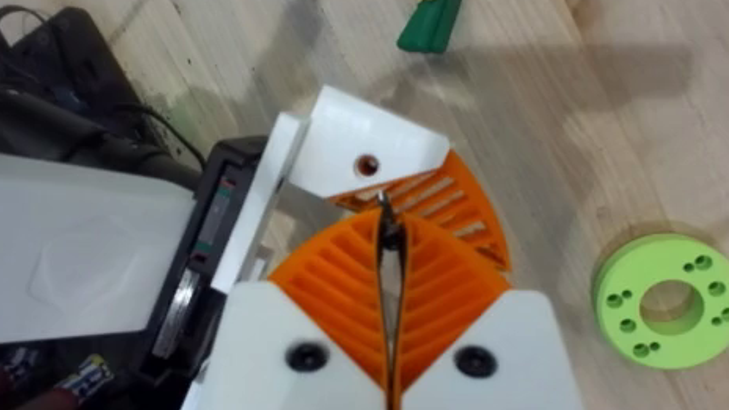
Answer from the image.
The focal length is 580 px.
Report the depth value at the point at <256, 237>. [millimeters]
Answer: The depth is 214 mm.
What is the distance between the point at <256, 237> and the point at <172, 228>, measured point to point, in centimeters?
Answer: Estimated: 3.0 cm.
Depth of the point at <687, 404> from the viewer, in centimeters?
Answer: About 38.3 cm from the camera.
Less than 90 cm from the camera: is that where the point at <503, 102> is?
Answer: yep
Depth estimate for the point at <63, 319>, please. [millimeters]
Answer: Roughly 180 mm from the viewpoint.
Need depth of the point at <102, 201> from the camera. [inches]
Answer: About 7.0 in from the camera.
